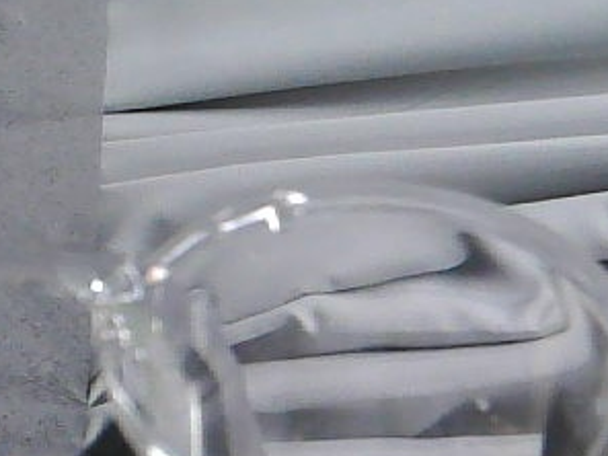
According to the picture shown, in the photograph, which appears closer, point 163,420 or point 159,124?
point 163,420

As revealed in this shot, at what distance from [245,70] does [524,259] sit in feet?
2.053

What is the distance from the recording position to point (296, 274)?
0.107 meters

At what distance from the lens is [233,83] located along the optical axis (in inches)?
28.22

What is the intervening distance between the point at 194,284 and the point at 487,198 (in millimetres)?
568

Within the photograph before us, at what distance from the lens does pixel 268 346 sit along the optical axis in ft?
0.380

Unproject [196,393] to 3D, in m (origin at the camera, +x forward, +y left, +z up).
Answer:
(0.106, 0.011, -0.017)

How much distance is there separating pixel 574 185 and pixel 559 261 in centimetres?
56.4

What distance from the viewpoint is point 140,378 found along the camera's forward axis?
0.097 m

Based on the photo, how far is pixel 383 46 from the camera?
70.2 cm

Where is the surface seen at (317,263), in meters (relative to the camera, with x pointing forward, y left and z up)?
(0.106, -0.001, -0.004)

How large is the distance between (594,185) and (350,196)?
567 millimetres

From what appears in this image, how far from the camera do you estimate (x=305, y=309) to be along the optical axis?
0.112 meters

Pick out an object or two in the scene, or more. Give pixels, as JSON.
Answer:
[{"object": "glass beaker", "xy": [370, 401]}]

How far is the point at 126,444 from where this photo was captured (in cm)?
10.1

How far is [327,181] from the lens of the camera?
657 millimetres

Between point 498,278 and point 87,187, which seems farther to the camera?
point 87,187

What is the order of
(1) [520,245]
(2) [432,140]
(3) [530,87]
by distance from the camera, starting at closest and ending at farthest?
(1) [520,245] < (2) [432,140] < (3) [530,87]
